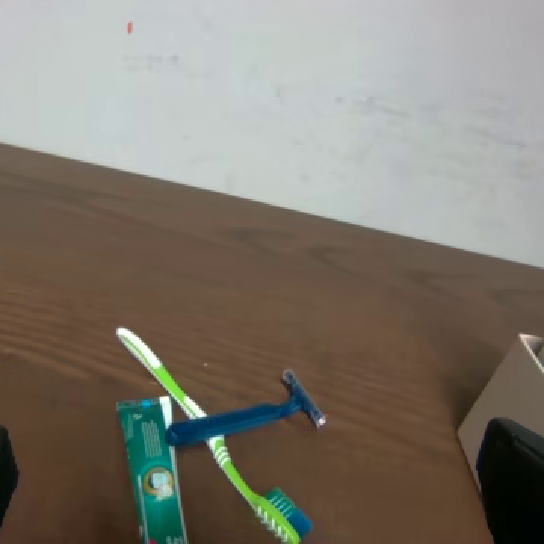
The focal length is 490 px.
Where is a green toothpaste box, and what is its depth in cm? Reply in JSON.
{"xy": [145, 414], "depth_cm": 29.3}
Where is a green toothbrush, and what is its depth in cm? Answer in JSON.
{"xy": [272, 506], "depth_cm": 26.0}
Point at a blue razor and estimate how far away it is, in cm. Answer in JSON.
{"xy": [192, 431], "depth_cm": 28.5}
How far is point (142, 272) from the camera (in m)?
0.44
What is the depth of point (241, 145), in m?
0.59
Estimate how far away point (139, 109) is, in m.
0.58
